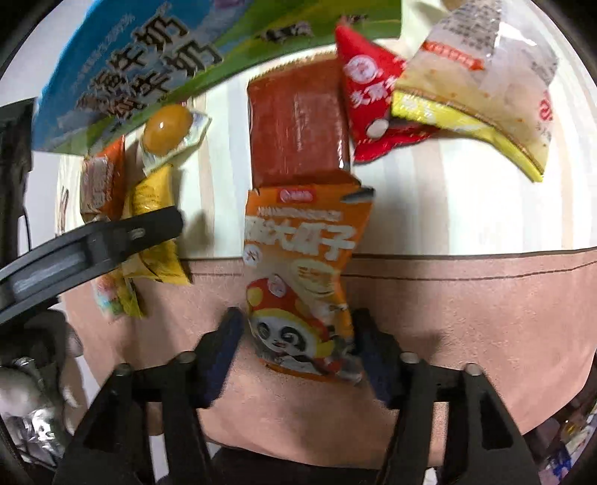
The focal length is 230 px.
The 3D distance between pixel [204, 113] and the yellow pack at [153, 194] comes to three inches.
From the viewpoint of this photo, the yellow pack at [153, 194] is six inches away.
In camera coordinates, pixel [266, 427] has a depth of eight inches.
Pixel [471, 189] has a depth from the camera of four inches.
The range from the camera to pixel [264, 60] is five inches.
Measured from the camera, the farther of pixel [418, 153] and pixel [204, 113] is pixel [204, 113].
